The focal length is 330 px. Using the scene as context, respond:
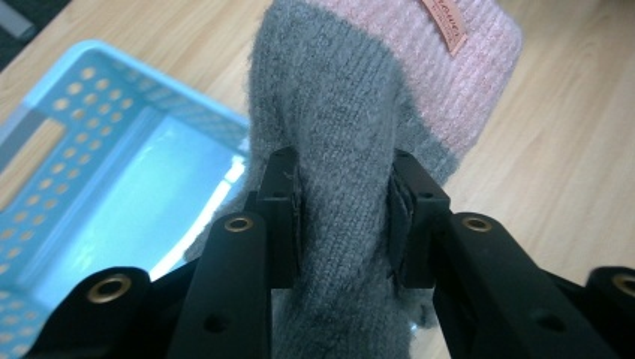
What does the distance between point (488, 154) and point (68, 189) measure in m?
0.37

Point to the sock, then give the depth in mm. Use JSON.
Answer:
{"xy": [352, 126], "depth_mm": 80}

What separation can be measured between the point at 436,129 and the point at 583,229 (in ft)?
0.89

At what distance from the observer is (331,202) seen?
0.08 meters

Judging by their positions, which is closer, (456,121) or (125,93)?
(456,121)

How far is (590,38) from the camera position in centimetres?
32.2

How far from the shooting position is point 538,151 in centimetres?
29.4

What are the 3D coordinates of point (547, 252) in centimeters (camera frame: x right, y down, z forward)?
(19.5, 6.1, 27.3)

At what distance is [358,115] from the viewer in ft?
0.26

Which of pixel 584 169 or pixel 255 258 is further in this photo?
pixel 584 169

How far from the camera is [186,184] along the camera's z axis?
0.29 meters

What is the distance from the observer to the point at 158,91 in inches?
10.04

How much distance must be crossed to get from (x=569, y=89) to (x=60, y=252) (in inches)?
19.30

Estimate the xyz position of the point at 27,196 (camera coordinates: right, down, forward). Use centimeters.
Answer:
(-22.6, 1.3, 25.2)

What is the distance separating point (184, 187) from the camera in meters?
0.29

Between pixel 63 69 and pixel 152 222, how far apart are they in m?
0.13

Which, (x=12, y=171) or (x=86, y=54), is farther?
(x=12, y=171)

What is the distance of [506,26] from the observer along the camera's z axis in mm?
95
